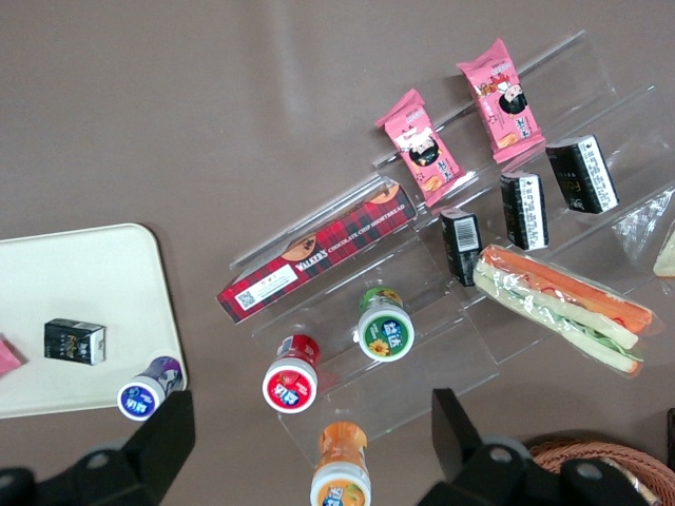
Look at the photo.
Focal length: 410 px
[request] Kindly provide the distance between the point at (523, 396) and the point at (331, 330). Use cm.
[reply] It's about 29.7 centimeters.
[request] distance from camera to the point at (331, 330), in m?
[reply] Estimated at 0.572 meters.
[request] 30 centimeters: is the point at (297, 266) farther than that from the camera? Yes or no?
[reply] yes
